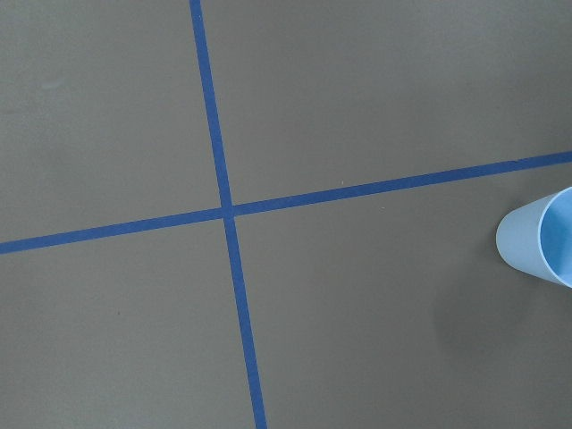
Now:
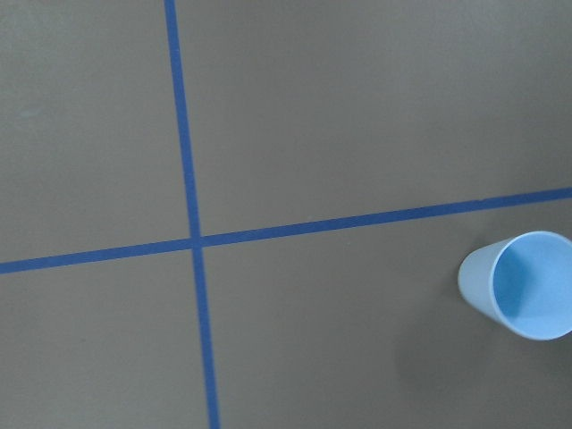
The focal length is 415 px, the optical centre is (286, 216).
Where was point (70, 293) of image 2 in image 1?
[101, 267]
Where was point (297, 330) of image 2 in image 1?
[333, 297]
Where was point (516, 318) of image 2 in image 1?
[560, 274]
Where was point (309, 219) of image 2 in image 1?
[342, 184]
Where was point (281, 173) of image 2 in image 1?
[312, 138]
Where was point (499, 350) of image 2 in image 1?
[538, 311]
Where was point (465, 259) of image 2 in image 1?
[502, 220]
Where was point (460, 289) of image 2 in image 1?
[498, 249]
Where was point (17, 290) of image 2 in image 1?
[47, 266]
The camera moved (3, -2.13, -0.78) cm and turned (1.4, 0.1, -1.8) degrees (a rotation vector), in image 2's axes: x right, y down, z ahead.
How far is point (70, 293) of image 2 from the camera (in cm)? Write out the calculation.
Same point in image 1: (101, 267)
Lens distortion: small
Without the rotation = (101, 267) rotated by (-1.4, -0.1, 1.8) degrees = (98, 271)
Parallax in x = 98 − 70 = 28 px
Pixels from centre = 98 − 286 = -188 px
Depth = (focal length × move right − pixels from centre × move ahead) / parallax = (415 × 3 − (-188) × (-0.78)) / 28 = (1245 − 146.64) / 28 = 1098.36 / 28 = 39.2 cm
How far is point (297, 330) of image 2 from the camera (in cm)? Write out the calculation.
Same point in image 1: (333, 297)
Lens distortion: small
Without the rotation = (333, 297) rotated by (-1.4, -0.1, 1.8) degrees = (330, 309)
Parallax in x = 330 − 297 = 33 px
Pixels from centre = 330 − 286 = 44 px
Depth = (focal length × move right − pixels from centre × move ahead) / parallax = (415 × 3 − 44 × (-0.78)) / 33 = (1245 − (-34.32)) / 33 = 1279.32 / 33 = 38.8 cm
